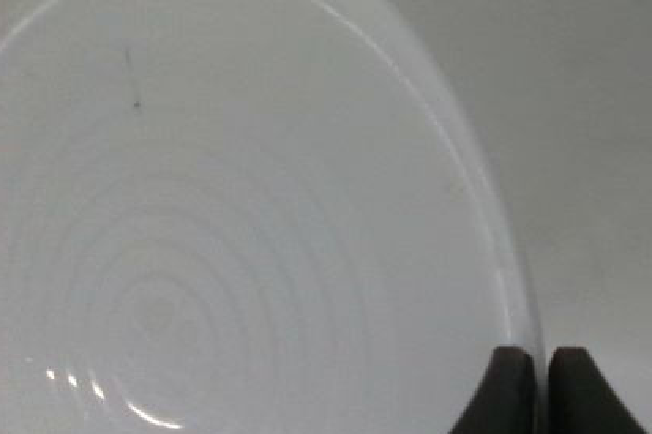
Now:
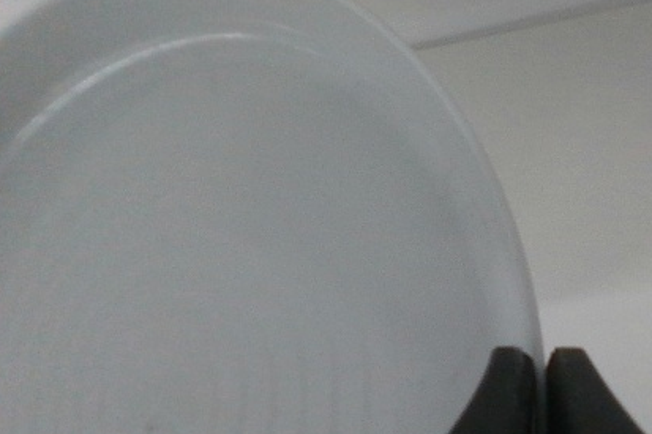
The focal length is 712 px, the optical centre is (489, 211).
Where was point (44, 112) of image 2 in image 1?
out of view
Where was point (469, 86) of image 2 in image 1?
out of view
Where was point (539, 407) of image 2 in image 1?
on the gripper
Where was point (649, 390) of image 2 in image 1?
out of view
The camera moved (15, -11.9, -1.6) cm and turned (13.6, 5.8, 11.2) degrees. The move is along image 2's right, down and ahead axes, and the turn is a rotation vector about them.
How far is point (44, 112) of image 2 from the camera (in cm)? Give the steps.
Same point in image 1: out of view, so can't triangulate
Depth ≈ 18.2 cm
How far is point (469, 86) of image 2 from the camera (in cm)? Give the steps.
Same point in image 1: out of view, so can't triangulate
Depth ≈ 28.7 cm
